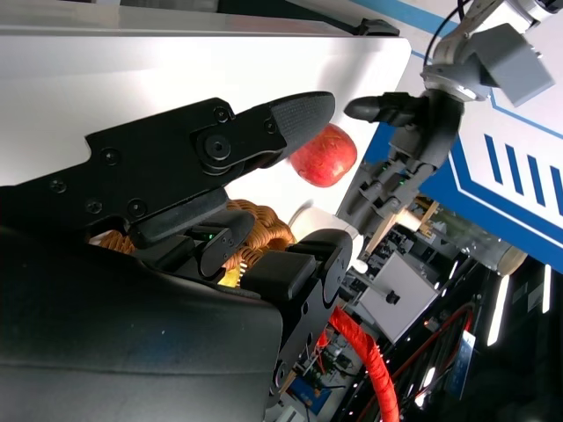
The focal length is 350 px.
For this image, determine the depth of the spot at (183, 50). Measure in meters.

0.204

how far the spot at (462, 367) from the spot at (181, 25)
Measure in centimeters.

499.7

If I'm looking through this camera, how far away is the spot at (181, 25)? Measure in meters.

0.215

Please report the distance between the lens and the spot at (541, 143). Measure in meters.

0.975

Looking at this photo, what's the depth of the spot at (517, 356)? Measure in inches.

148.4

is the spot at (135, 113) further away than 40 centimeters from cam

No.

